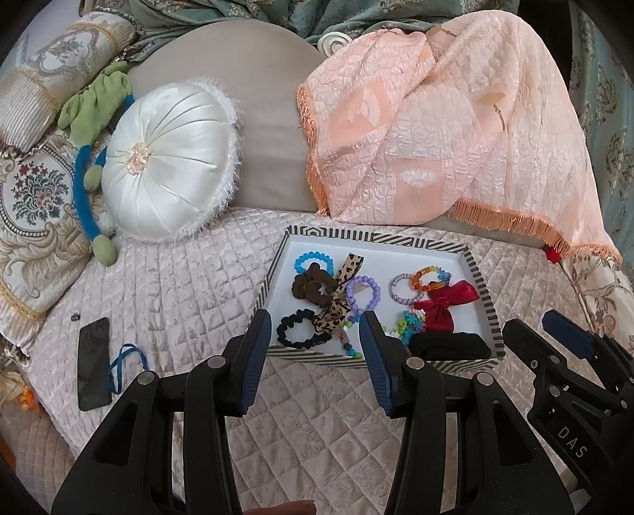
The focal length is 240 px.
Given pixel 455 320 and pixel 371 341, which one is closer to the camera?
pixel 371 341

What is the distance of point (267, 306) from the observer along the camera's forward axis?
0.330 metres

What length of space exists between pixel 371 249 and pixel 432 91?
38.1 cm

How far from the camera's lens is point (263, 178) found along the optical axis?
21.32 inches

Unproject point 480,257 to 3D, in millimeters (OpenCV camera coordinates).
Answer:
(339, -5, 413)

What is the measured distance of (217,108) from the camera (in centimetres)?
40.1

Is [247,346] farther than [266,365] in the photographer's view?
No

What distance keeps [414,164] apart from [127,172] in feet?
1.967

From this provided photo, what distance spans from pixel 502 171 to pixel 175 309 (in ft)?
2.122

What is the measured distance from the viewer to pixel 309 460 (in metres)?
0.183

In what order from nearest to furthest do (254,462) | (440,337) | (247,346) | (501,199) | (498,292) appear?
(247,346)
(254,462)
(440,337)
(498,292)
(501,199)

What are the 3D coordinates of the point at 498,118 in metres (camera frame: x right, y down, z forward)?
(0.364, -0.278, 0.316)

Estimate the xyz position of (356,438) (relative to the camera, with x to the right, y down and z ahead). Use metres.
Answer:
(0.044, 0.185, 0.201)

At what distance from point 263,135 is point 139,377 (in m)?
0.524

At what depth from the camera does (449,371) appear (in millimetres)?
248

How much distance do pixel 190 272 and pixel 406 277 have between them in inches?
14.34

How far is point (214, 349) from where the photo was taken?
0.937 ft

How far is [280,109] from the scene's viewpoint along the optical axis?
0.445 metres

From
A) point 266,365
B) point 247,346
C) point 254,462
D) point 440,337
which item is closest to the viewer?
point 247,346

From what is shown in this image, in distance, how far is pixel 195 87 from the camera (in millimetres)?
385

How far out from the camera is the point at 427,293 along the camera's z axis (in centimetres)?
34.8

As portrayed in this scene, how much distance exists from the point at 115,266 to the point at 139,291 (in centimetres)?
14.1
